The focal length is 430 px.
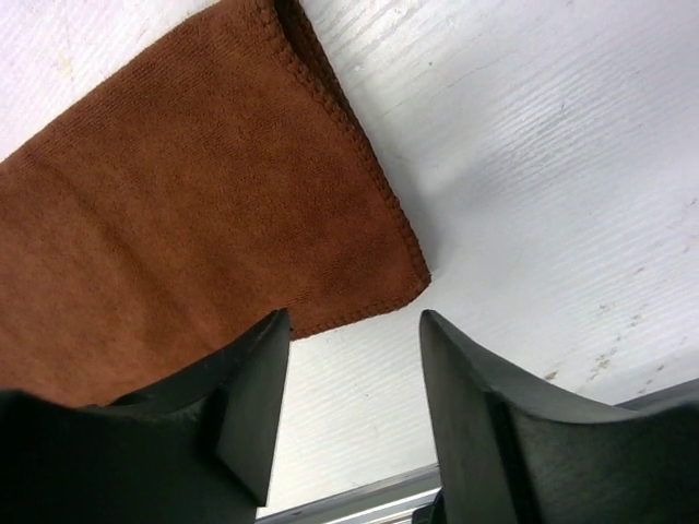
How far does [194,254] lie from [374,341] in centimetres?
10.0

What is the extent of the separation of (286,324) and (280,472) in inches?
7.64

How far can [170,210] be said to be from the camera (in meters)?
0.20

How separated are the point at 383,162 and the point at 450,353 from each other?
0.10m

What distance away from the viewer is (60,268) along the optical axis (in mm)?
231

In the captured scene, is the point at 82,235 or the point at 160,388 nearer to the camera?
the point at 160,388

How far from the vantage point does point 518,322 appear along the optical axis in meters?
0.20

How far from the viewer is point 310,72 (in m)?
0.16

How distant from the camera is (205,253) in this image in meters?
0.21

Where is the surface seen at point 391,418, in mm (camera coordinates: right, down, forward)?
(19, 86, 246)

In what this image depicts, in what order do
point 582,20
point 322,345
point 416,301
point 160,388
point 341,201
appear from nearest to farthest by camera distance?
point 160,388 → point 582,20 → point 341,201 → point 416,301 → point 322,345

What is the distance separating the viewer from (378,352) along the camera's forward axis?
22.6 cm

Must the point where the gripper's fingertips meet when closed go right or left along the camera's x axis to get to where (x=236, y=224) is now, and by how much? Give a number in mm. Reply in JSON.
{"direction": "left", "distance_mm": 56}

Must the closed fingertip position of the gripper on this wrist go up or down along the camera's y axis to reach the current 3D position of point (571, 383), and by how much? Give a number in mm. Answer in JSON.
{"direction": "down", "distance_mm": 40}

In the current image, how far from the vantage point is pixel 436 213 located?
186 mm

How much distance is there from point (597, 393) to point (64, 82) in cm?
29.1

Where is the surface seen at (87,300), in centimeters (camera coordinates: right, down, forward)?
(-15.1, 1.8, 23.8)

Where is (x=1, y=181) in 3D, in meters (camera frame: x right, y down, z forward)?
(-0.174, -0.043, 0.208)

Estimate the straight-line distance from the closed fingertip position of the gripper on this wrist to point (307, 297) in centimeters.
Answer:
6.8

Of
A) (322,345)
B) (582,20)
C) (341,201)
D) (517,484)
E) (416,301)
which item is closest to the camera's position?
(517,484)

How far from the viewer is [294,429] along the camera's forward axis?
265 millimetres

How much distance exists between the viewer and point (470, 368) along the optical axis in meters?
0.09

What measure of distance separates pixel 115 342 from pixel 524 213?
0.23 meters

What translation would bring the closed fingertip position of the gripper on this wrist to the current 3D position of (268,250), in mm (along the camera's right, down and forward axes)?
(-42, -27, 56)

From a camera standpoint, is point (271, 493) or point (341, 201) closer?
point (341, 201)

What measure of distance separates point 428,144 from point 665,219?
9.9 cm

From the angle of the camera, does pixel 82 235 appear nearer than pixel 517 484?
No
